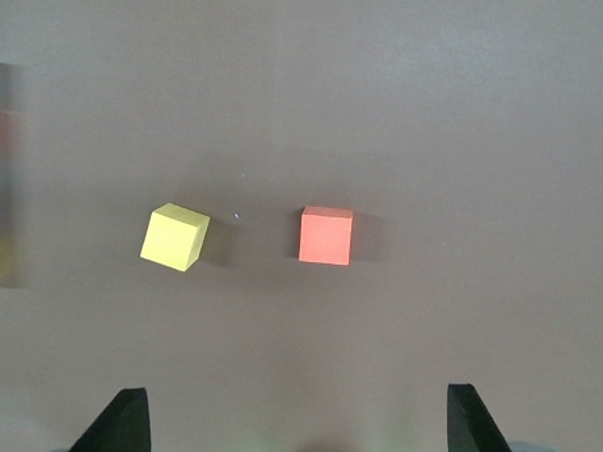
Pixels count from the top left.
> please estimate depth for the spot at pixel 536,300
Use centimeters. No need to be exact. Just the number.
67
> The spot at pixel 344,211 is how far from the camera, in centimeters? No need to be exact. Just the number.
66
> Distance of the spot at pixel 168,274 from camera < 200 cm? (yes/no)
Yes.
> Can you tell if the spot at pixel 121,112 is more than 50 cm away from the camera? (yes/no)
Yes.
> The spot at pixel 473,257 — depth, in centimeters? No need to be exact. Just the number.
67
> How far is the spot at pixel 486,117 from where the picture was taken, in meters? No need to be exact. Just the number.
0.63
